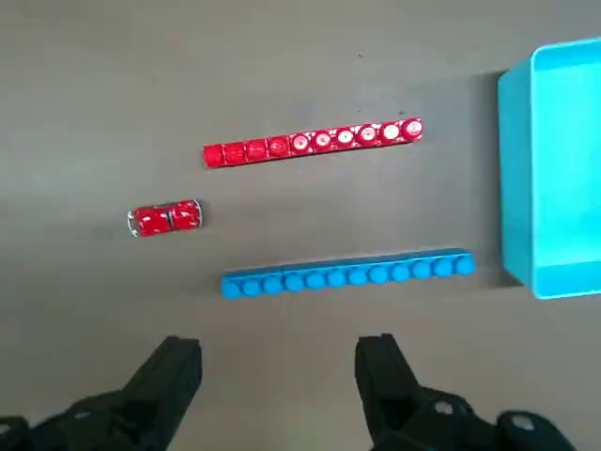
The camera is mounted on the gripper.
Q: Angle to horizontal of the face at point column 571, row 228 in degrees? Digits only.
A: 1
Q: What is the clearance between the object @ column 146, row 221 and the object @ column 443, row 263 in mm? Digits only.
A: 83
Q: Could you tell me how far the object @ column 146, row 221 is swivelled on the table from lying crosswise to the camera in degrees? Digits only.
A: 8
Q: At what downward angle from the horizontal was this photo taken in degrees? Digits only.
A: 80
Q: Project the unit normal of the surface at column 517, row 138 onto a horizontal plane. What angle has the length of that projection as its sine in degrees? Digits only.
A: 88
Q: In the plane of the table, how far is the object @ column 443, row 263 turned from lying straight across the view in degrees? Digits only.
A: 6
